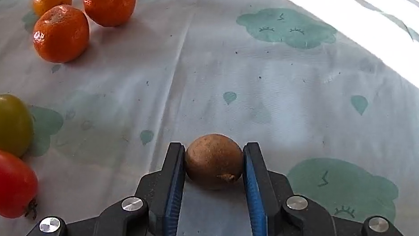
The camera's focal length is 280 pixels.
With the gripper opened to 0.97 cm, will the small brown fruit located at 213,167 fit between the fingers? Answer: No
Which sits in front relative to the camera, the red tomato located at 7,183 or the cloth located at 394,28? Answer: The red tomato
